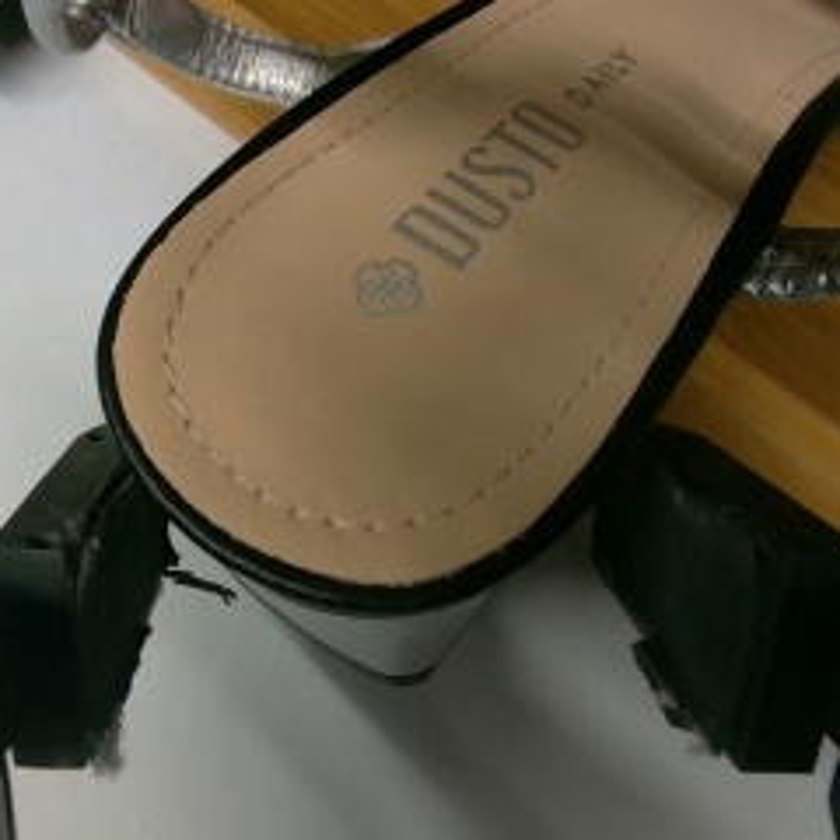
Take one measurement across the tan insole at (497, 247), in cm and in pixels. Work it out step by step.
Actual size ≈ 4.4 cm
Edges: (314, 121), (654, 355)
Size in pixels = √((654 − 314)² + (355 − 121)²) = 413 px
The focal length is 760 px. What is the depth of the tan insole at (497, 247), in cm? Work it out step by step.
Distance = focal length × actual size ÷ size in pixels = 760 × 4.4 ÷ 413 = 8.1 cm
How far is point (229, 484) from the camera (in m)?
0.068
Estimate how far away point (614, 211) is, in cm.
8.1
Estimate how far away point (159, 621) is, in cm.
12.9
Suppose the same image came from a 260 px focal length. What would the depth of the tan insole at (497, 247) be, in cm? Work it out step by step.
Distance = focal length × actual size ÷ size in pixels = 260 × 4.4 ÷ 413 = 2.8 cm
